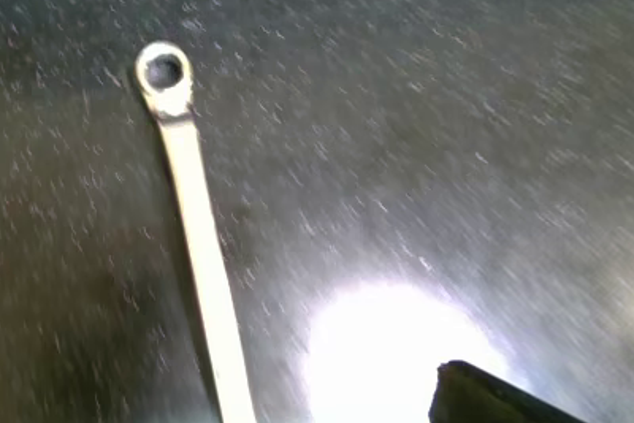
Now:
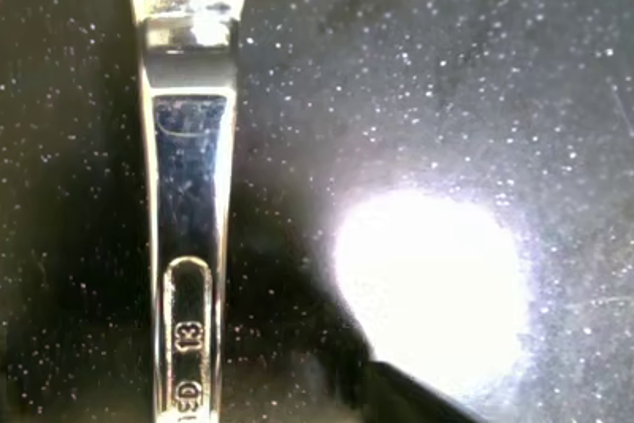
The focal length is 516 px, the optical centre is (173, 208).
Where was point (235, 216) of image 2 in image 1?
[209, 185]
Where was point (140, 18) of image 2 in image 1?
[151, 109]
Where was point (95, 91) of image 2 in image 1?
[136, 143]
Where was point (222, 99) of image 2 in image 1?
[191, 132]
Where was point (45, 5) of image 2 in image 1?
[109, 113]
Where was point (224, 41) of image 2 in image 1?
[187, 112]
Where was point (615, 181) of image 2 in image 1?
[366, 137]
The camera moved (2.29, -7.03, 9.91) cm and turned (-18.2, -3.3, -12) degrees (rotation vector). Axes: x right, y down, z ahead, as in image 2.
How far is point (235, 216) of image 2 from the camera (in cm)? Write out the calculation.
Same point in image 1: (209, 185)
Lens distortion: small
Without the rotation = (209, 185) rotated by (18.2, 3.3, 12) degrees = (265, 25)
Shift in y = 25 - 216 = -191 px
Pixels from centre = 25 - 208 = -183 px
Depth = (focal length · move down - pixels from centre · move ahead) / shift = (516 · (-7.03) - (-183) · 9.91) / (-191) = (-3627.48 - (-1813.53)) / (-191) = -1813.95 / (-191) = 9.5 cm
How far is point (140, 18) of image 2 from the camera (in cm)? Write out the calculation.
Same point in image 1: (151, 109)
Lens distortion: small
Without the rotation = (151, 109) rotated by (18.2, 3.3, 12) degrees = (222, -77)
Shift in y = -77 - 18 = -95 px
Pixels from centre = -77 - 208 = -285 px
Depth = (focal length · move down - pixels from centre · move ahead) / shift = (516 · (-7.03) - (-285) · 9.91) / (-95) = (-3627.48 - (-2824.35)) / (-95) = -803.13 / (-95) = 8.5 cm
